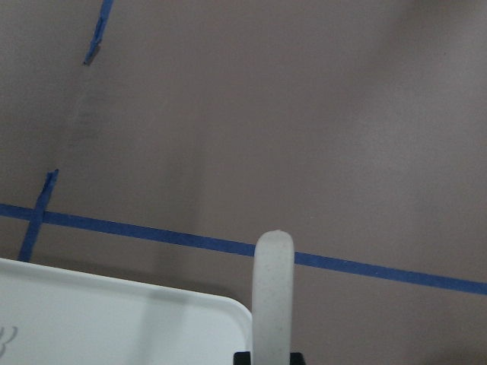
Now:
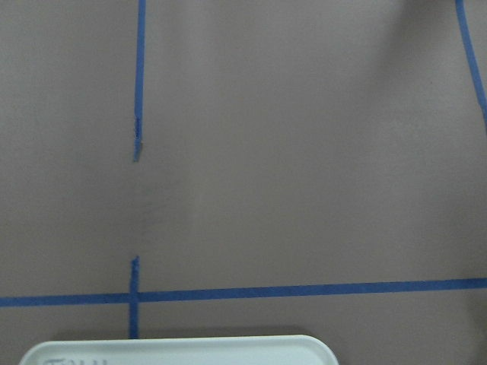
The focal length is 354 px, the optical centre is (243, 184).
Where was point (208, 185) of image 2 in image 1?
[163, 109]
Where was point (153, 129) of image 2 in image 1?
[116, 35]
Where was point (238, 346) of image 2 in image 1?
[149, 297]
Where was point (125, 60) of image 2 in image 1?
out of view
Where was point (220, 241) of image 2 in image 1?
[160, 174]
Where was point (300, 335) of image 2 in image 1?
[227, 298]
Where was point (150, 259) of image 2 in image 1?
[70, 176]
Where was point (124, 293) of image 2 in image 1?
[27, 208]
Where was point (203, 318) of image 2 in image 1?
[116, 256]
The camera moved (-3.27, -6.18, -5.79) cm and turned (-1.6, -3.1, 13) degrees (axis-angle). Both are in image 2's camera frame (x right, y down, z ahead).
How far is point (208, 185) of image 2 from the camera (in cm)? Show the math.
Same point in image 1: (163, 109)
Lens distortion: small
With the camera's turn undone = (163, 109) rotated by (1.6, 3.1, -13) degrees = (167, 117)
Shift in y = 117 - 185 = -68 px
Pixels from centre = 117 - 184 = -67 px
Depth = (focal length * move down - pixels from centre * move ahead) / shift = (354 * (-6.18) - (-67) * (-5.79)) / (-68) = (-2187.72 - 387.93) / (-68) = -2575.65 / (-68) = 37.9 cm
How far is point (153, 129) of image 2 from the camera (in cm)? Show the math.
Same point in image 1: (116, 35)
Lens distortion: small
With the camera's turn undone = (116, 35) rotated by (1.6, 3.1, -13) degrees = (105, 57)
Shift in y = 57 - 129 = -72 px
Pixels from centre = 57 - 184 = -127 px
Depth = (focal length * move down - pixels from centre * move ahead) / shift = (354 * (-6.18) - (-127) * (-5.79)) / (-72) = (-2187.72 - 735.33) / (-72) = -2923.05 / (-72) = 40.6 cm
